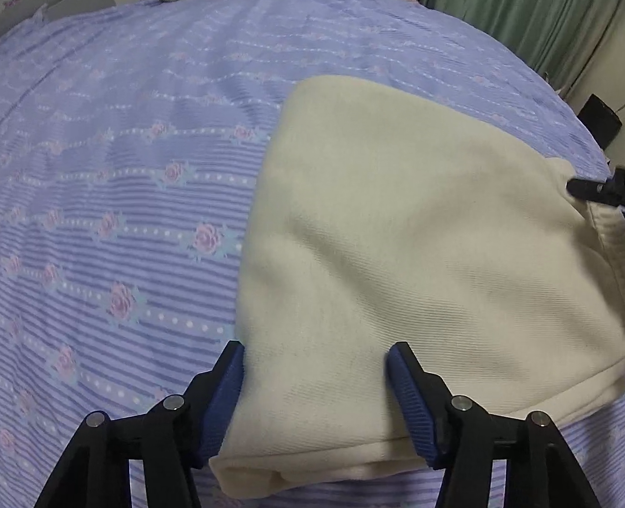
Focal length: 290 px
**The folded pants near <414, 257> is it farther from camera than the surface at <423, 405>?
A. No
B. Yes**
B

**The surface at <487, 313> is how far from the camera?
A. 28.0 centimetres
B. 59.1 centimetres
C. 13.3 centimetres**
C

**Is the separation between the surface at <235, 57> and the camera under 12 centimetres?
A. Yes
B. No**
B

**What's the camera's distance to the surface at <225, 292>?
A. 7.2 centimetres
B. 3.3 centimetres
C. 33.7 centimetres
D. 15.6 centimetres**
D

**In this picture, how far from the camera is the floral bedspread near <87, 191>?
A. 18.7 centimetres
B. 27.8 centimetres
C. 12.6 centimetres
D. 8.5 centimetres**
A

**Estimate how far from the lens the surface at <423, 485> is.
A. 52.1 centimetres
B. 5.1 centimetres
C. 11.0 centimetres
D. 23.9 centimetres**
C

